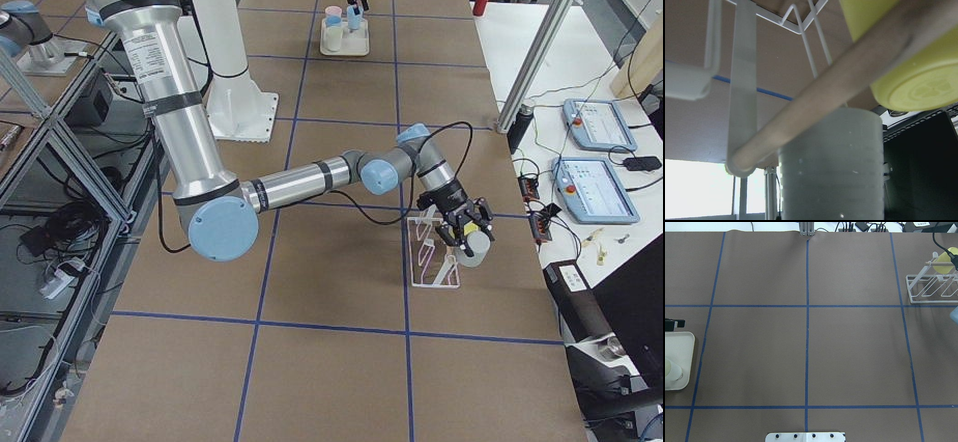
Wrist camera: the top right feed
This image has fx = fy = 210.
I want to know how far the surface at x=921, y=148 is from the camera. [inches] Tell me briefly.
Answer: Estimated at 18.3 inches.
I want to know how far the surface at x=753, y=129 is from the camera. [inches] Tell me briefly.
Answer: Estimated at 5.7 inches.
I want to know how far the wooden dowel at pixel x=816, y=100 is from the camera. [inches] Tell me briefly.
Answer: Estimated at 2.9 inches.
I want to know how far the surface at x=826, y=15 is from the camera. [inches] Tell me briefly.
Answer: Estimated at 9.6 inches.
